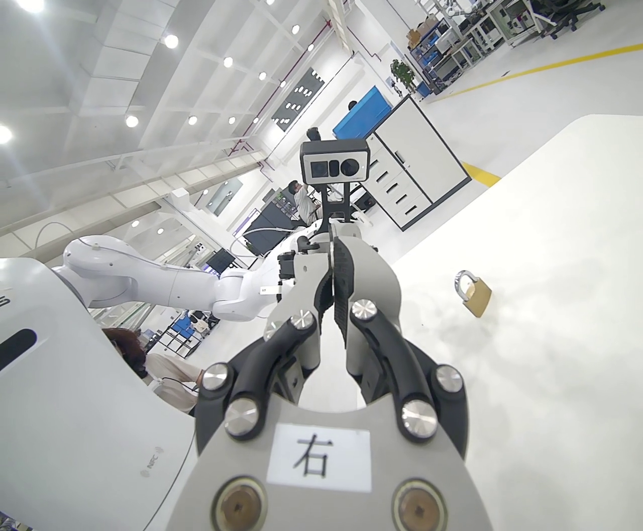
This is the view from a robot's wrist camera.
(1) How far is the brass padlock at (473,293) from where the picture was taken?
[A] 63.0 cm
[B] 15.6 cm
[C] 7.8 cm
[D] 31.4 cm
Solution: [D]
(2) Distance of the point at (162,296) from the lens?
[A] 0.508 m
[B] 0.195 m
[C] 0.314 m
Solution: [A]
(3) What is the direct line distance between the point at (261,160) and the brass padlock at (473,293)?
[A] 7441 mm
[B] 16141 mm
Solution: [A]
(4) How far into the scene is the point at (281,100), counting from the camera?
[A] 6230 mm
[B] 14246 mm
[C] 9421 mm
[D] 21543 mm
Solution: [A]
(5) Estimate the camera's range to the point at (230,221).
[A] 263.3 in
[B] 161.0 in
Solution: [A]
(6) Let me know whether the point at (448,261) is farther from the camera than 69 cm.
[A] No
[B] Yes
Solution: [A]
